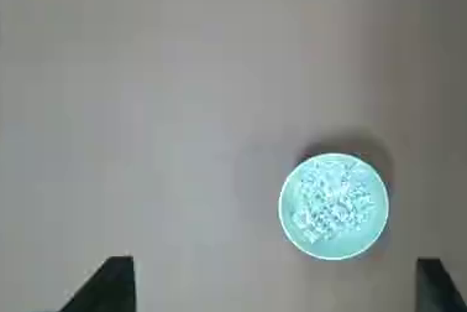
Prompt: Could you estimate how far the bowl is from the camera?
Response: 0.612 meters.

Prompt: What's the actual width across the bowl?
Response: 0.138 meters.

